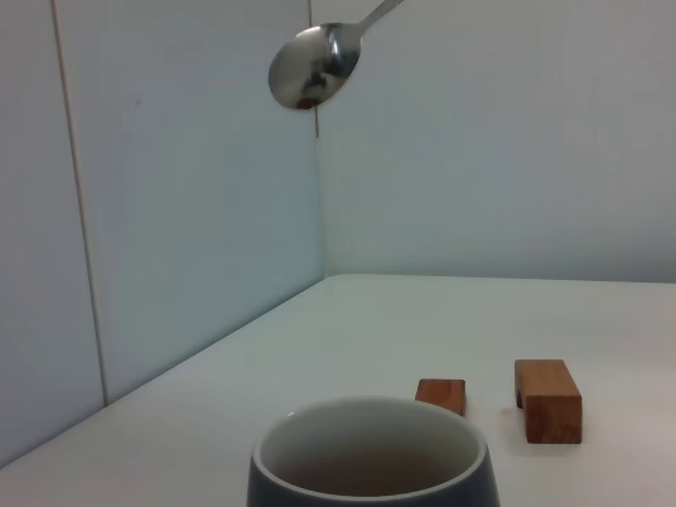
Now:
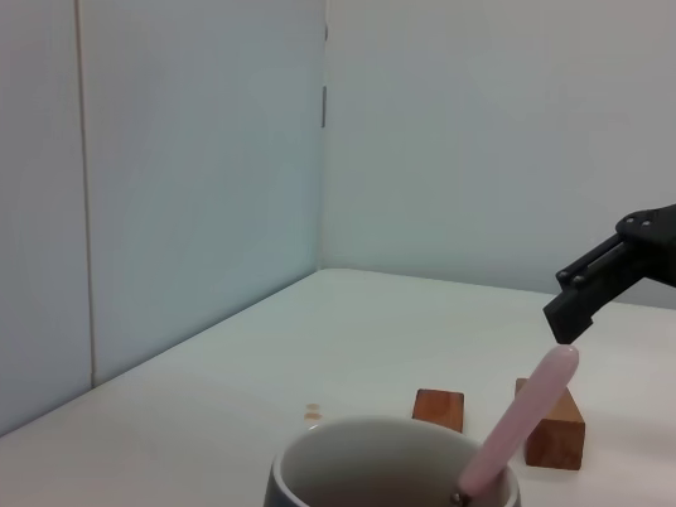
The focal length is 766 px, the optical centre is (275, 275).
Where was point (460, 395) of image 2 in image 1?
[462, 381]
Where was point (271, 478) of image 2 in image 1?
[252, 461]
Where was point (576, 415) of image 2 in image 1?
[573, 389]
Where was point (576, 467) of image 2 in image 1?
[577, 440]
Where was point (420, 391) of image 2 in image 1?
[422, 381]
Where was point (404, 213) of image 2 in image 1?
[403, 214]
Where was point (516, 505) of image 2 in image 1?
[484, 463]
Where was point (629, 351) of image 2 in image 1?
[633, 327]
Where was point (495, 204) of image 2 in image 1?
[491, 197]
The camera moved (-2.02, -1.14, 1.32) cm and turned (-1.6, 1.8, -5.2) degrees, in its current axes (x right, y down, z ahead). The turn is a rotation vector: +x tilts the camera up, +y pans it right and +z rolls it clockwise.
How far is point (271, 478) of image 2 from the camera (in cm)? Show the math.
In image 1: (252, 461)
Lens distortion: small
Corrected for the turn = (252, 461) rotated by (1.6, -1.8, 5.2) degrees = (212, 435)
Parallax in x = 212 - 271 = -59 px
Pixels from centre = 212 - 275 = -63 px
Depth = (focal length * move right - pixels from centre * move ahead) / parallax = (766 * (-2.02) - (-63) * 1.32) / (-59) = (-1547.32 - (-83.16)) / (-59) = -1464.16 / (-59) = 24.8 cm
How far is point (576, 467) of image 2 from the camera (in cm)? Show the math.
In image 1: (577, 440)
Lens distortion: small
Corrected for the turn = (577, 440) rotated by (1.6, -1.8, 5.2) degrees = (533, 441)
Parallax in x = 533 - 576 = -43 px
Pixels from centre = 533 - 275 = 258 px
Depth = (focal length * move right - pixels from centre * move ahead) / parallax = (766 * (-2.02) - 258 * 1.32) / (-43) = (-1547.32 - 340.56) / (-43) = -1887.88 / (-43) = 43.9 cm
